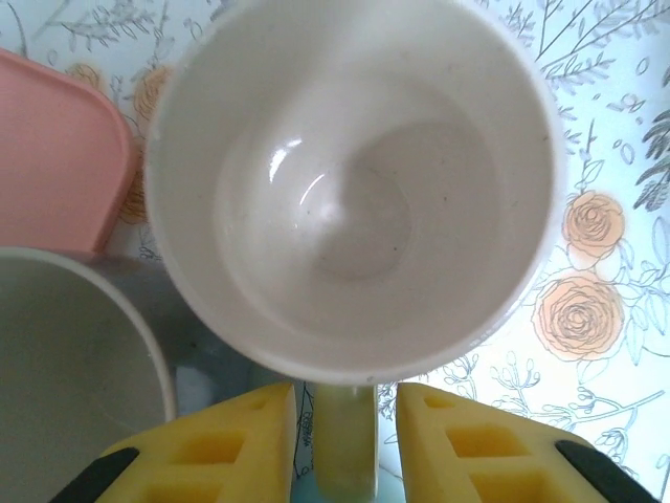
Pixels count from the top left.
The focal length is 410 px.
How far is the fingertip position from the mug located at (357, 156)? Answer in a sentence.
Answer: From the end effector fingertips to the mug located at (357, 156) it is 8.1 centimetres.
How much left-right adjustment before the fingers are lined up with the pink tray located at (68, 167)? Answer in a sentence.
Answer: The lateral offset of the pink tray located at (68, 167) from the gripper fingertips is 12.6 centimetres to the left.
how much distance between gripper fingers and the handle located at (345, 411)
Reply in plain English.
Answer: Distance from the fingertips to the handle located at (345, 411): 0.3 centimetres.
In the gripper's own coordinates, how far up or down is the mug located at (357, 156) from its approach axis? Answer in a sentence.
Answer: For the arm to point straight at the mug located at (357, 156), its up/down shift in the gripper's own frame is 4.0 centimetres up.
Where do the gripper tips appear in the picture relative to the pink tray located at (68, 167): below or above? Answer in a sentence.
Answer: In the picture, the gripper tips are below the pink tray located at (68, 167).
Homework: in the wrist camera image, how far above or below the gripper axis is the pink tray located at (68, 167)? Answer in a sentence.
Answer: In the end effector frame, the vertical misalignment between the approach axis and the pink tray located at (68, 167) is 2.6 centimetres up.
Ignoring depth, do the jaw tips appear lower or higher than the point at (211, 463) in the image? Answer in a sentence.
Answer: In the image, the jaw tips appear higher than the point at (211, 463).
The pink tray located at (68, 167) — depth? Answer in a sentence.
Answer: The pink tray located at (68, 167) sits 18.6 centimetres from the camera.
